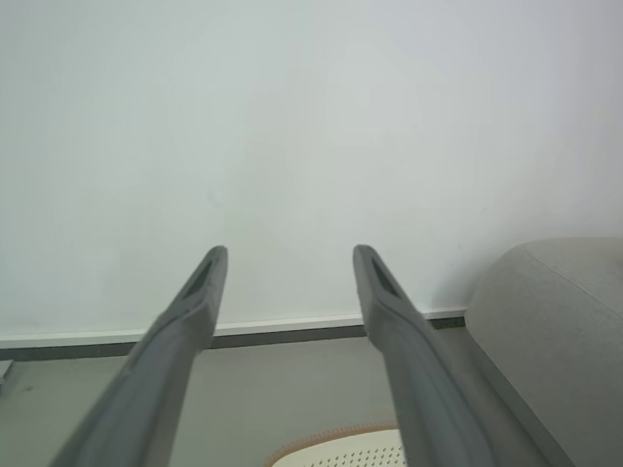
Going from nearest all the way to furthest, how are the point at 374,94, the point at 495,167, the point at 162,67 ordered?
the point at 162,67, the point at 374,94, the point at 495,167

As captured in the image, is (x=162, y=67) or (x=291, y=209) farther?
(x=291, y=209)

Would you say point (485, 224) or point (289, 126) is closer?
point (289, 126)

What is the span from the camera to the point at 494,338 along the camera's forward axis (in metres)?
0.64

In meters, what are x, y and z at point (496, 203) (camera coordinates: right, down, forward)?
(0.400, -0.066, 0.722)

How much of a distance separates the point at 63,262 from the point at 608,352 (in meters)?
0.85

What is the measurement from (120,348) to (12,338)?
7.54 inches

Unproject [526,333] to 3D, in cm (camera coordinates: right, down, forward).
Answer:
(36.9, 17.2, 57.6)

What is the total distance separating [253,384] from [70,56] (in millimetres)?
638

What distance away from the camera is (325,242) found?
2.143ft

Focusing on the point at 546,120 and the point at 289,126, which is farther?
the point at 546,120

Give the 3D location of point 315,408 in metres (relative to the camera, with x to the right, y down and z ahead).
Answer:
(0.007, 0.339, 0.624)

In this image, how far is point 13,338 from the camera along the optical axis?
542 mm

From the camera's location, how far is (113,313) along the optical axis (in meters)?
0.59

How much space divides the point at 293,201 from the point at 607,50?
2.175 ft

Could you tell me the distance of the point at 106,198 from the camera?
0.48m

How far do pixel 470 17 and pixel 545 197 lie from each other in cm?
45.2

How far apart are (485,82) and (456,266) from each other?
41.2cm

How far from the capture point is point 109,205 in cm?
49.0

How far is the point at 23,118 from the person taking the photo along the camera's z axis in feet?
1.30

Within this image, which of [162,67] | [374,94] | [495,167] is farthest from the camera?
[495,167]

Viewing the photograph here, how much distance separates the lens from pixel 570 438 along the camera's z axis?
0.49m

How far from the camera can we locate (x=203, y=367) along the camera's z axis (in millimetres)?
664
